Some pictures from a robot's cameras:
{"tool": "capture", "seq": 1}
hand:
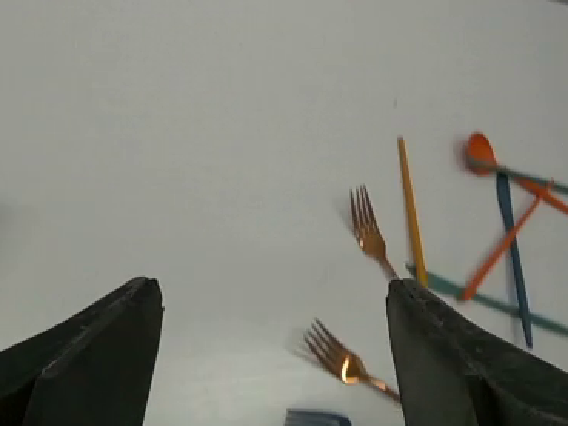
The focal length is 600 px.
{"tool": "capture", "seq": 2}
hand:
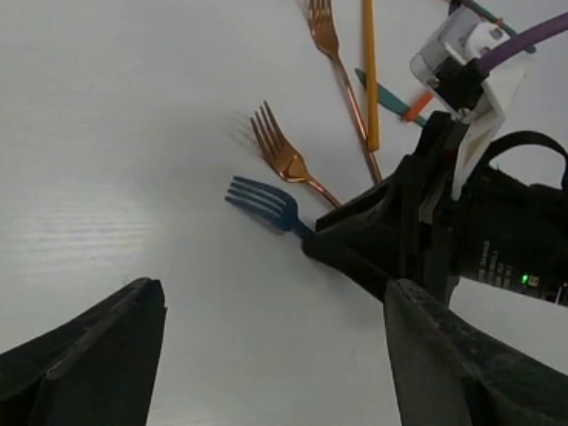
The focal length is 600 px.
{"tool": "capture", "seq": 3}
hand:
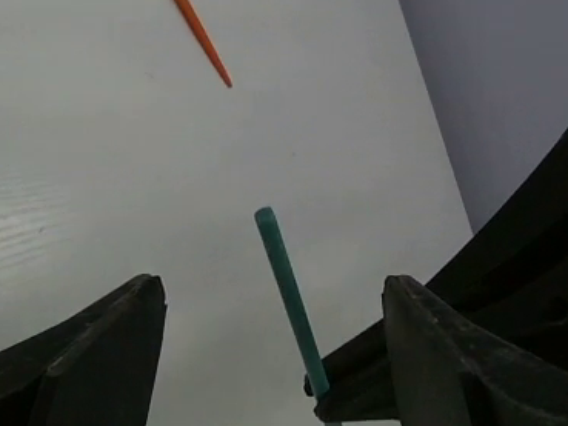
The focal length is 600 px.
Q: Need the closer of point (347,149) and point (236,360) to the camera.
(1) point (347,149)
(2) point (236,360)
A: 2
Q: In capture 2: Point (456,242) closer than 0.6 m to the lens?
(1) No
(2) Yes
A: 2
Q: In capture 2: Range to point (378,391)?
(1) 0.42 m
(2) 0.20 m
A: 1
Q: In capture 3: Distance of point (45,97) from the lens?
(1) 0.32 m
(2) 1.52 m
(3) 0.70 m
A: 1
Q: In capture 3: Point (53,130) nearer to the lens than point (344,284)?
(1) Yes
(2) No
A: 1
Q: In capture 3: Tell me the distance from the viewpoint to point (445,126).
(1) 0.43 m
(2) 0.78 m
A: 2
